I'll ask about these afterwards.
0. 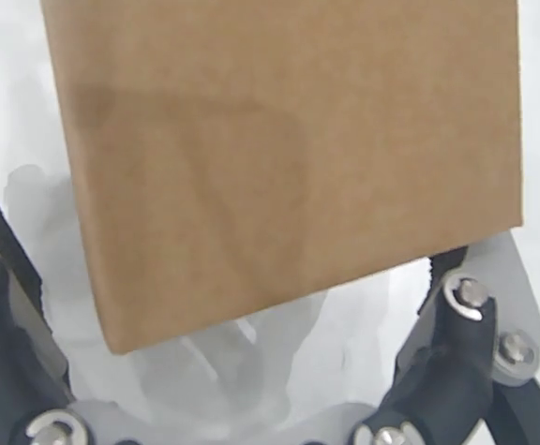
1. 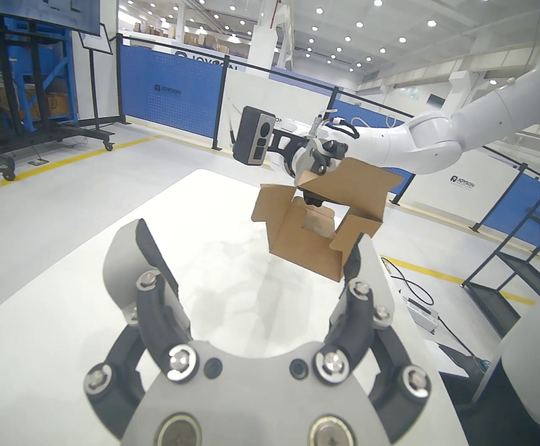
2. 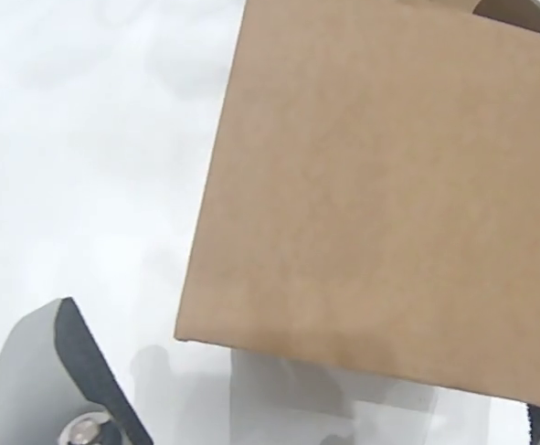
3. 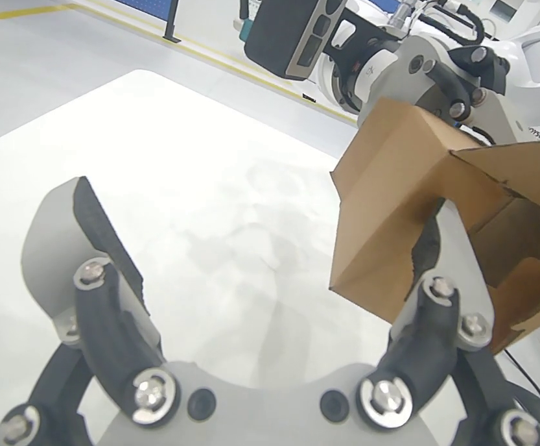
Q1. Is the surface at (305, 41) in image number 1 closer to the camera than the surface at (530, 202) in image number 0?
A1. nope

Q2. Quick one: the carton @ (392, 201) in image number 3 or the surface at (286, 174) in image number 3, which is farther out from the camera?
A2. the surface at (286, 174) in image number 3

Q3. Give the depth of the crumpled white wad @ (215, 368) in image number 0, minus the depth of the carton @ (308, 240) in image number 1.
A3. -5.5 cm

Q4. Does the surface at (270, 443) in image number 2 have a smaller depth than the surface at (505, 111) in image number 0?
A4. nope

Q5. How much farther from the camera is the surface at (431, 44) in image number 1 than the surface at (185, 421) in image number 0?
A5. 364.7 cm

